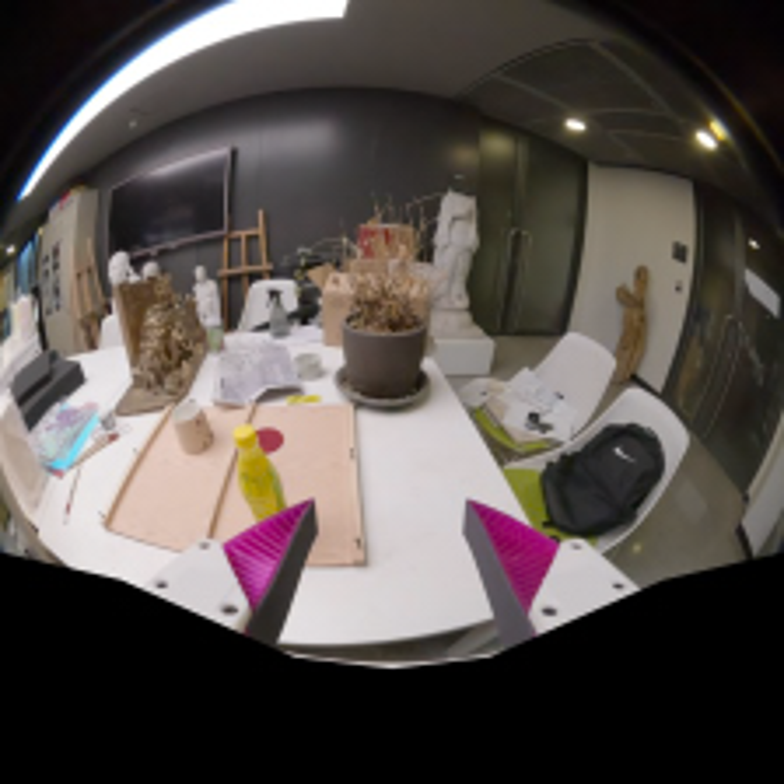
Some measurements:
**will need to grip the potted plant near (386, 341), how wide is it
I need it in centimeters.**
20.1 cm

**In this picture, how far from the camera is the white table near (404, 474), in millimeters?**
621 mm

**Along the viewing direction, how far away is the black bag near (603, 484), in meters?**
0.768 m

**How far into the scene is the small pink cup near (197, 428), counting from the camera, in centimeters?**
59.0 cm

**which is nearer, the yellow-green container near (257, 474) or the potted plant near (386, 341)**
The yellow-green container

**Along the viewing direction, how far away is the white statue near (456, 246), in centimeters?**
225.4 cm

